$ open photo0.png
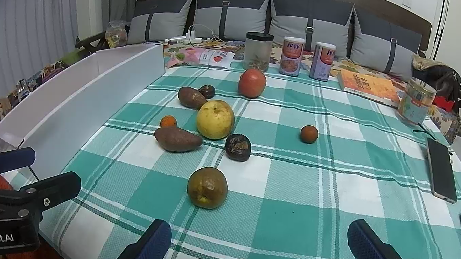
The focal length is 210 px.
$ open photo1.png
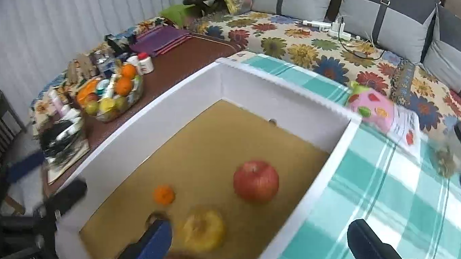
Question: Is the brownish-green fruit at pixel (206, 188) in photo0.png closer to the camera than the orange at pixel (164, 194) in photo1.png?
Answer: yes

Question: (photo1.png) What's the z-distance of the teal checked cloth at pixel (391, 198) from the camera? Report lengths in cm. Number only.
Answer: 32.5

